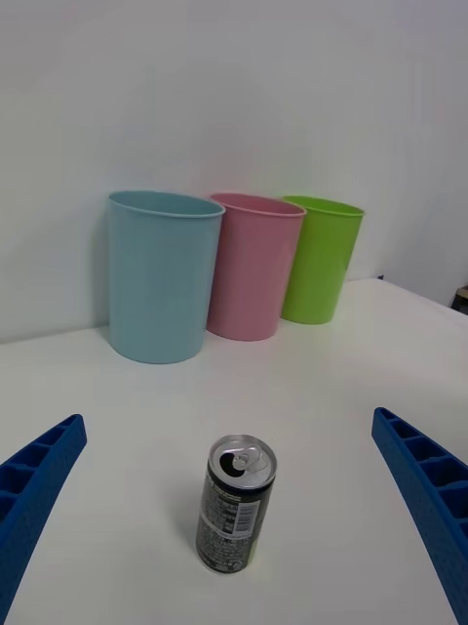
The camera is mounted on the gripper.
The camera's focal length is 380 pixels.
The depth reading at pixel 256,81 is 24.8 inches.
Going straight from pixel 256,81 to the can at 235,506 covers 24.9 inches.
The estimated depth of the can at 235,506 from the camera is 10.8 inches.
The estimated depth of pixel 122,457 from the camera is 16.0 inches.
